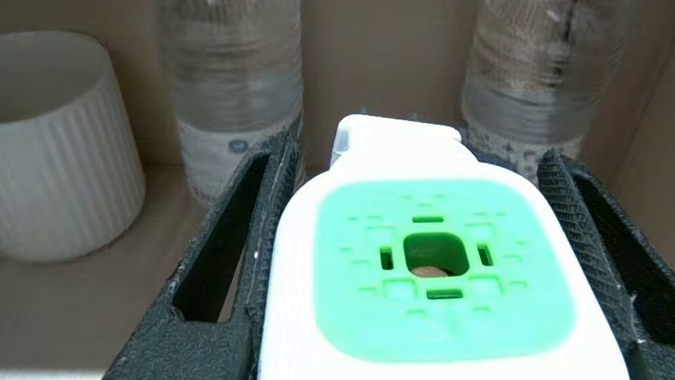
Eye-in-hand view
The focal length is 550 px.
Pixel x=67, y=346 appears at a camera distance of 12 inches.
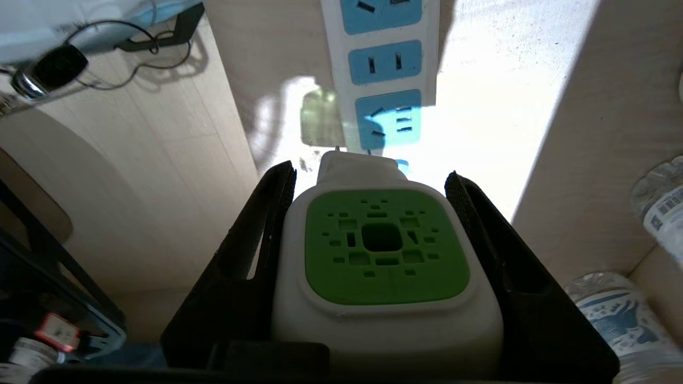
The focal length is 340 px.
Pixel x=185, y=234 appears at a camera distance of 62 inches.
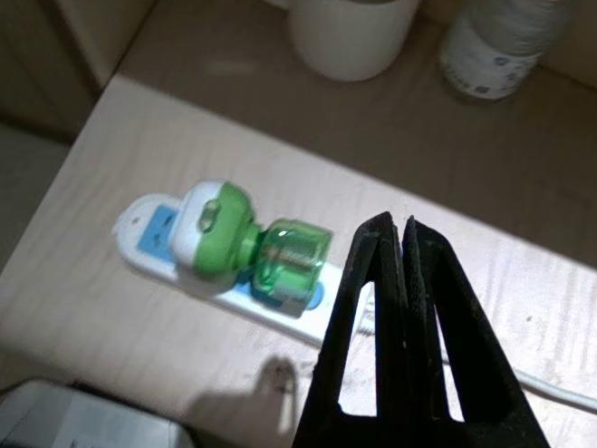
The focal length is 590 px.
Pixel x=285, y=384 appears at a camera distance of 16 inches.
